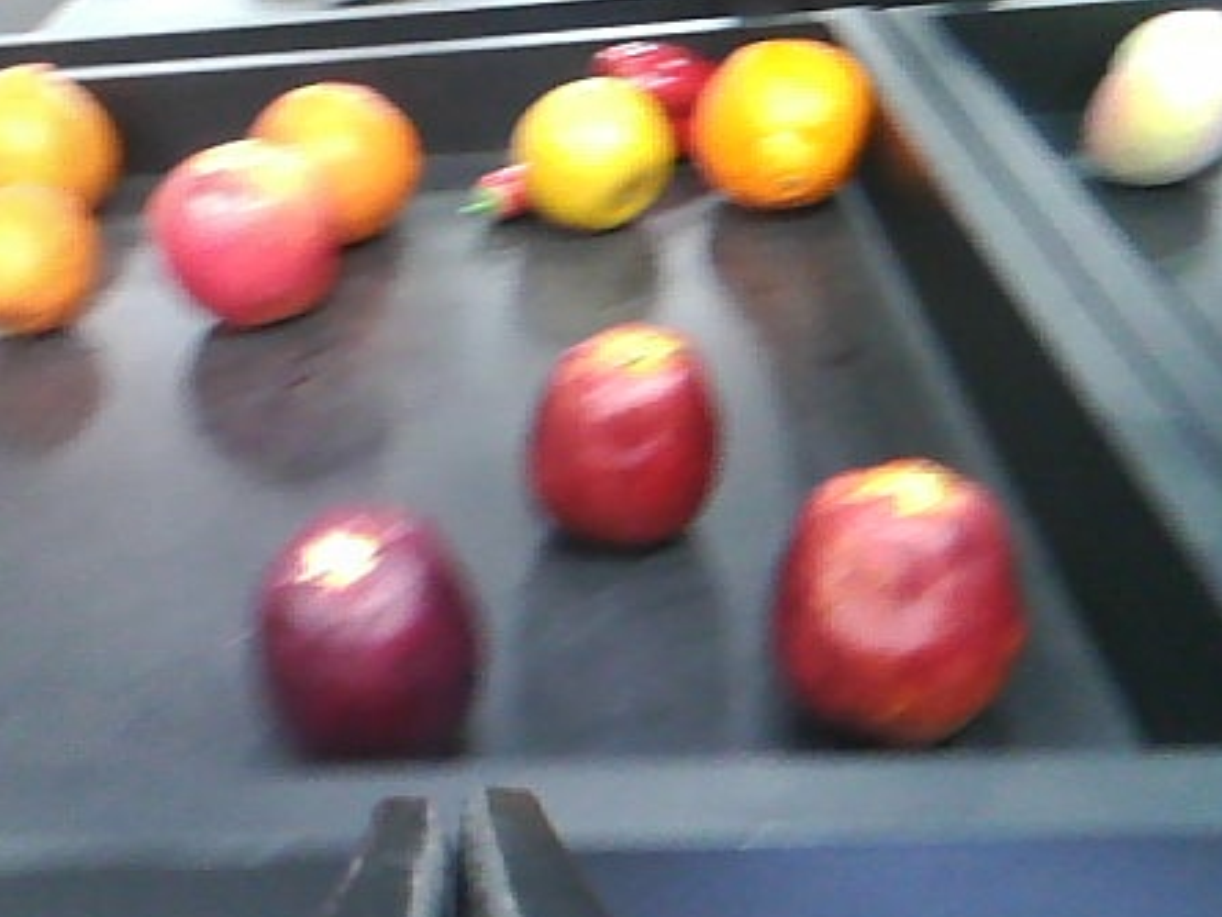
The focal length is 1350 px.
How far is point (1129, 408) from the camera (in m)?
0.462
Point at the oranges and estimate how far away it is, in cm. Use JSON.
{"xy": [28, 139], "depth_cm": 86.4}
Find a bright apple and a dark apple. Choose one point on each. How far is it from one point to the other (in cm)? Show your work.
Bright apple: at (901, 604), depth ≈ 39.9 cm
Dark apple: at (367, 637), depth ≈ 40.6 cm
Offset across the image ≈ 15.7 cm
Depth offset = 40.6 - 39.9 = 0.7 cm
Straight-line distance = √(offset across the image² + depth offset²) = √(15.7² + 0.7²) = 15.7 cm
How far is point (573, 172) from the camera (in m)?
0.769
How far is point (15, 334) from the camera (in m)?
0.771
